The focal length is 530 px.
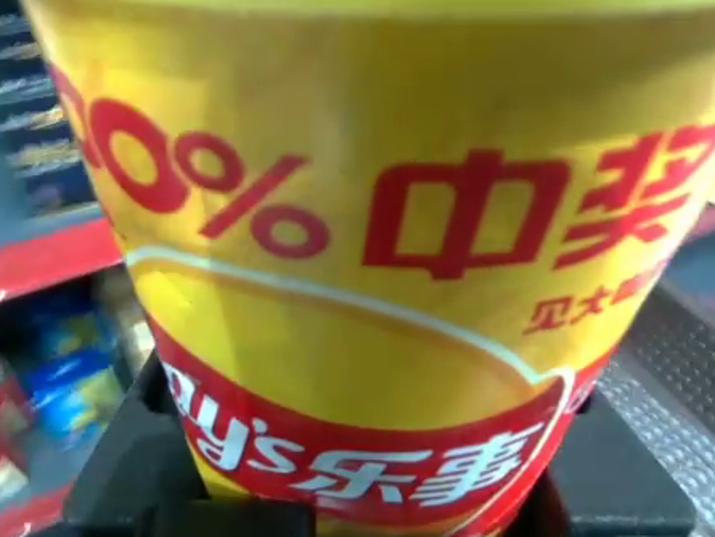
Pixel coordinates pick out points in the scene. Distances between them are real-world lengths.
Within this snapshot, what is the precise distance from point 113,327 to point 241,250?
77.4 centimetres

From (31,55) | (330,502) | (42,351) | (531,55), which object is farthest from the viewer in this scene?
(42,351)

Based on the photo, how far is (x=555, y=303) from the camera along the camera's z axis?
48mm

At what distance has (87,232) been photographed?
0.369 metres

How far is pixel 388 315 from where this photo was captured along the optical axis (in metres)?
0.046

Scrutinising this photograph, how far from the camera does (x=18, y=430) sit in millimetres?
692

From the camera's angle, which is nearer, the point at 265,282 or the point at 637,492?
the point at 265,282

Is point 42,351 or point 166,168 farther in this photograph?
point 42,351

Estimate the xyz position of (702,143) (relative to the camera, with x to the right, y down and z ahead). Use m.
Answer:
(0.026, -0.010, 0.042)

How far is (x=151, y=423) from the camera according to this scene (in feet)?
0.267

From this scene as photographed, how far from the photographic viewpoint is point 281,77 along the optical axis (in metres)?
0.034

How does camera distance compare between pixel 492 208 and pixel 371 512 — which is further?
pixel 371 512

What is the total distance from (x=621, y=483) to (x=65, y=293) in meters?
0.806

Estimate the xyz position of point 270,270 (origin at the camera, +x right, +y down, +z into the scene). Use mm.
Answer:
(-7, 0, 44)

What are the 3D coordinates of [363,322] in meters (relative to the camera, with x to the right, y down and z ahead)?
(0.000, 0.005, 0.046)

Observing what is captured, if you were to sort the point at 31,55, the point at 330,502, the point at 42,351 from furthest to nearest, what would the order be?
1. the point at 42,351
2. the point at 31,55
3. the point at 330,502

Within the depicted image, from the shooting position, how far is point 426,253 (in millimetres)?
42

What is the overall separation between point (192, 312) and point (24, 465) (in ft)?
2.624

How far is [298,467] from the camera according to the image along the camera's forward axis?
0.061 metres

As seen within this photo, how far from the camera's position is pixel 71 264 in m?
0.363

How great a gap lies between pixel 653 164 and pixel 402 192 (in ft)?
0.063

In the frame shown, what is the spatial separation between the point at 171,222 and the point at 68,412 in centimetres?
73.3

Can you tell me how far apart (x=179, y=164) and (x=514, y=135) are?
0.082 feet
